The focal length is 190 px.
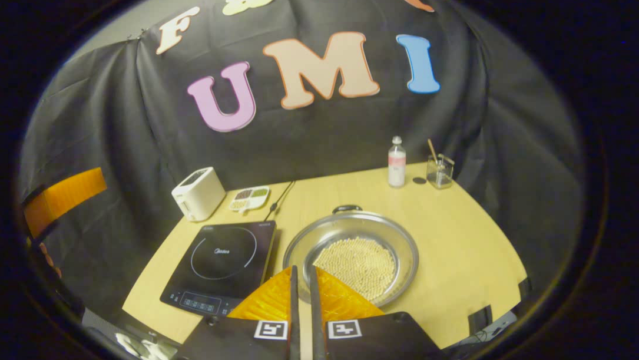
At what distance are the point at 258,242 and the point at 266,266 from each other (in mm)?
88

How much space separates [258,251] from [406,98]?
768 millimetres

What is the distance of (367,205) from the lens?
0.586 metres

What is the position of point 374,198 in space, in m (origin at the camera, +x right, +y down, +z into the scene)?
(0.186, 0.068, 0.615)

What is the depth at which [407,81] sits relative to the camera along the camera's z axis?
0.576 meters

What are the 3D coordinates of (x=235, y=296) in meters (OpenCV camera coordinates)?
(-0.167, 0.271, 0.288)

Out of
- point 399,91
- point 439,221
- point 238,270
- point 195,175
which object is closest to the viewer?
point 238,270

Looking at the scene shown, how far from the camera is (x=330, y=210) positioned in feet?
1.966

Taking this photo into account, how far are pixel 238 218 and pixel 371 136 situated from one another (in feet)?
2.033

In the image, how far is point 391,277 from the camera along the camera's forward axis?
324mm

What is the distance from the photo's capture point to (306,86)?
0.597 m

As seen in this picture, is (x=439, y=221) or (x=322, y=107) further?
(x=322, y=107)

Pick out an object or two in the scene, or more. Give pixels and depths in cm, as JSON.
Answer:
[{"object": "pot", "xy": [351, 256], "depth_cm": 40.5}]

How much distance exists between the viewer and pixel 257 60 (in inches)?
20.72

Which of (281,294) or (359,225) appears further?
(359,225)

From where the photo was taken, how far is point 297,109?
2.120 ft

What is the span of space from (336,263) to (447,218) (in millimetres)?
354

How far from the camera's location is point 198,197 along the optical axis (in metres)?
0.610
